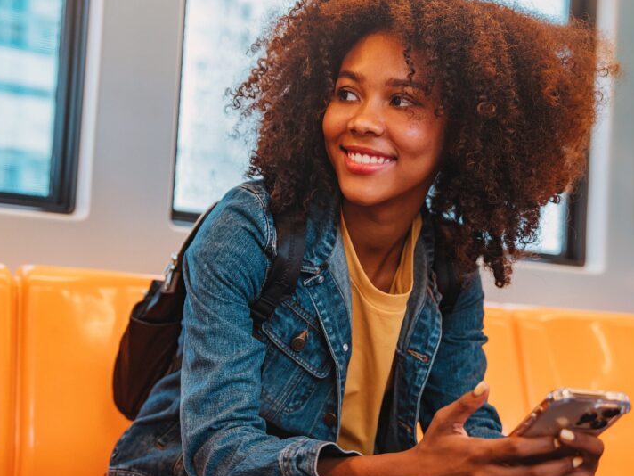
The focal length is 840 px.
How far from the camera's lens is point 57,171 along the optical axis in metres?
2.70

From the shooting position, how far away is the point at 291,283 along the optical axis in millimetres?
1418

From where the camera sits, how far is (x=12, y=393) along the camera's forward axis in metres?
1.87

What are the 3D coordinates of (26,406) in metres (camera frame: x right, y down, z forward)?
(-0.66, 0.38, 1.86)

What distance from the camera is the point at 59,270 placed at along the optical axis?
205 centimetres

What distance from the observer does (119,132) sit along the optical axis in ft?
8.52

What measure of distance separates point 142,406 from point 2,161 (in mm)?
1372

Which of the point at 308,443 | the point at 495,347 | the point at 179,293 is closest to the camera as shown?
the point at 308,443

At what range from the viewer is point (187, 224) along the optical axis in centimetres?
284

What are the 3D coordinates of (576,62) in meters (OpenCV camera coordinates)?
(0.50, -0.34, 1.65)

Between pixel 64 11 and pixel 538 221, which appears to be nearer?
pixel 538 221

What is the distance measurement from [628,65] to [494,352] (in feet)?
5.70

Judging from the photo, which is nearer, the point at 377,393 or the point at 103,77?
the point at 377,393

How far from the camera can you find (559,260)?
3523 millimetres

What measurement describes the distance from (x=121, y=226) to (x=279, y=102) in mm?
1150

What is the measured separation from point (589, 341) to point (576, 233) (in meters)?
1.08

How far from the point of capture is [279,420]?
1436mm

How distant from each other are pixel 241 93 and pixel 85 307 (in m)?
0.69

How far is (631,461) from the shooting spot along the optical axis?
8.00 feet

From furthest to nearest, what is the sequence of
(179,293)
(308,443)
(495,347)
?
(495,347) > (179,293) > (308,443)

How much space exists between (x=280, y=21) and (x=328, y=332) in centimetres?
65

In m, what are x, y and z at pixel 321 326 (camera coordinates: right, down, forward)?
(0.01, 0.15, 1.44)

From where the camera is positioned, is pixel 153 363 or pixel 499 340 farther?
pixel 499 340
